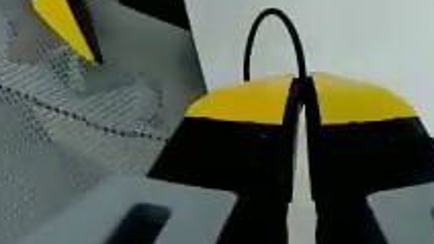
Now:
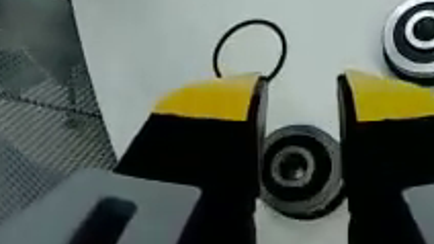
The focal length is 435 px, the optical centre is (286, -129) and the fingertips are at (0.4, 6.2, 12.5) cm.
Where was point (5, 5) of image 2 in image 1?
[122, 40]
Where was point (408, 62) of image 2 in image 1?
out of view
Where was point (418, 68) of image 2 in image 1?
out of view
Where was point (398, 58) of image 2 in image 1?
out of view
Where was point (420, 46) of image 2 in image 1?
out of view
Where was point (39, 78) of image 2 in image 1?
[161, 119]
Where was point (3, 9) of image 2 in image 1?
[120, 45]
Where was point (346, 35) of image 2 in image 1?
out of view
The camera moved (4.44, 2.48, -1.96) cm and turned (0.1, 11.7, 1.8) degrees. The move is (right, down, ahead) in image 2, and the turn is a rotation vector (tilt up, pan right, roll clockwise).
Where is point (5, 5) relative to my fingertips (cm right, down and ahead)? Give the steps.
In image 1: (122, 40)
Lens distortion: too large to triangulate
Estimated depth ~ 26.4 cm
Right of the camera ~ -21.0 cm
Down from the camera ~ 10.0 cm
From the fingertips = (right, down, depth) - fingertips = (-21.0, 10.0, 26.4) - (0.4, 6.2, 12.5) = (-21.4, 3.8, 13.9) cm
Between the fingers? no
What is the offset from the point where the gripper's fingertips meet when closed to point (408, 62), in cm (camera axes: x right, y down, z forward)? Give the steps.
In image 1: out of view, so can't triangulate
Estimated depth ~ 17.0 cm
Right of the camera ~ 5.3 cm
Down from the camera ~ 8.3 cm
From the fingertips = (right, down, depth) - fingertips = (5.3, 8.3, 17.0) - (0.4, 6.2, 12.5) = (4.9, 2.1, 4.5) cm
Between the fingers? no
